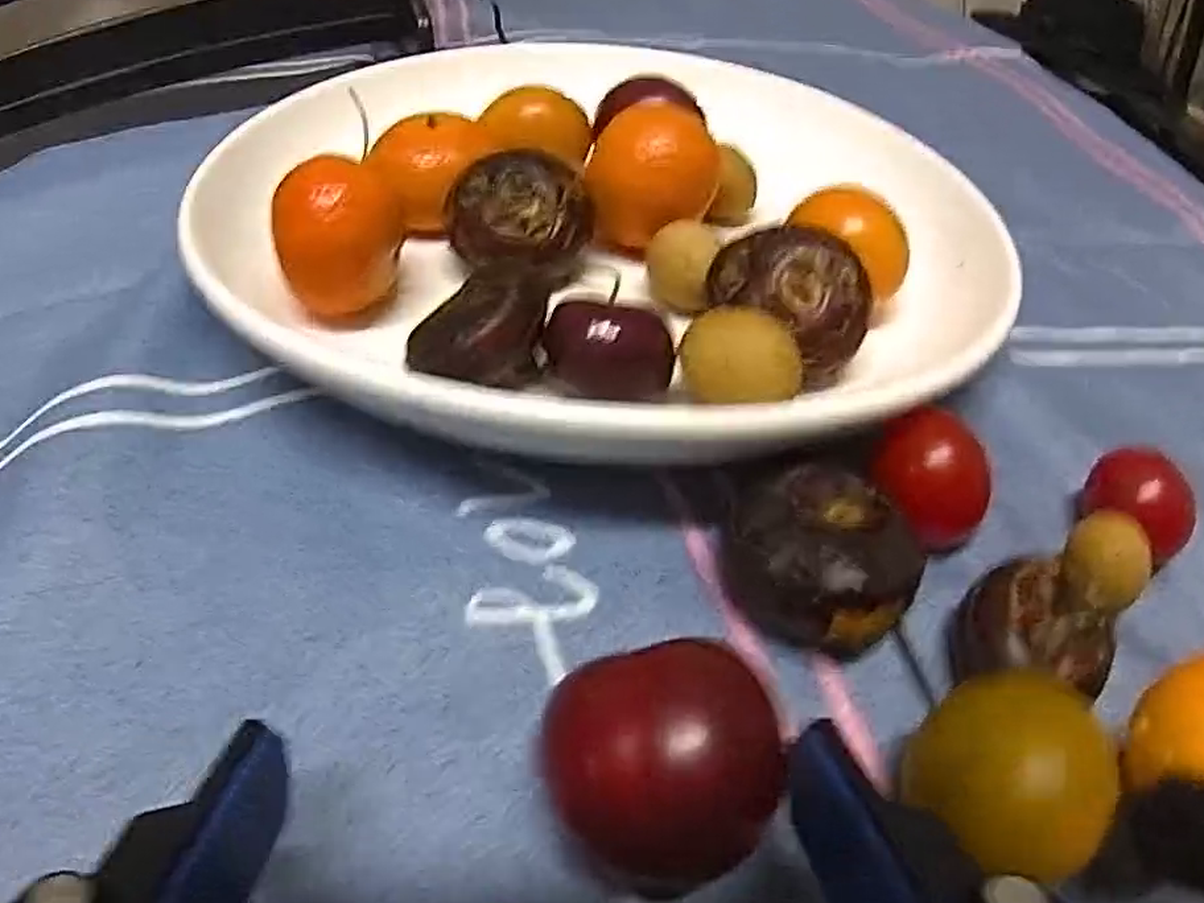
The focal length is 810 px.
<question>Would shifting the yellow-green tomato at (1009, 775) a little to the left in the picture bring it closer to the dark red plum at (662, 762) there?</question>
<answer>yes</answer>
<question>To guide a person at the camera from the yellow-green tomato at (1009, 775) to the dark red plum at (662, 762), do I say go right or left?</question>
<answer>left</answer>
